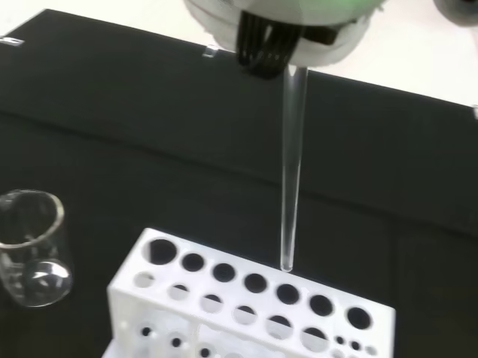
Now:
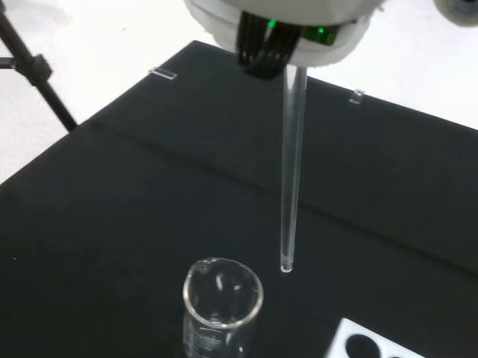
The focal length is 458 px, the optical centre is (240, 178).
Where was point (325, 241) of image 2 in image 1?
[165, 178]
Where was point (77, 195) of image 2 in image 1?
out of view
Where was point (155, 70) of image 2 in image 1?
[1, 38]
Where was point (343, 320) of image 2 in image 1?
[146, 229]
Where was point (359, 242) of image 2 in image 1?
[198, 176]
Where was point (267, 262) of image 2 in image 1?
[103, 202]
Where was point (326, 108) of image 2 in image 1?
[179, 63]
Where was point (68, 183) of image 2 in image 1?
out of view
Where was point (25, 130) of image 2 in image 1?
out of view
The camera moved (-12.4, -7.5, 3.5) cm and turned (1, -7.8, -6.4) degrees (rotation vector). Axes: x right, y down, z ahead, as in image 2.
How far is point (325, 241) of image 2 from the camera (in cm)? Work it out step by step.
In image 1: (165, 178)
Lens distortion: small
With the camera's turn undone = (165, 178) rotated by (-1, 7.8, 6.4) degrees = (228, 181)
Shift in x = 228 - 325 = -97 px
Pixels from centre = 228 - 240 = -12 px
Depth = (focal length × move right - pixels from centre × move ahead) / shift = (458 × (-12.4) - (-12) × 3.5) / (-97) = (-5679.2 - (-42)) / (-97) = -5637.2 / (-97) = 58.1 cm
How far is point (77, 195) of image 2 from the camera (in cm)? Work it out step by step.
In image 1: out of view, so can't triangulate
Depth by eye ≈ 59.0 cm
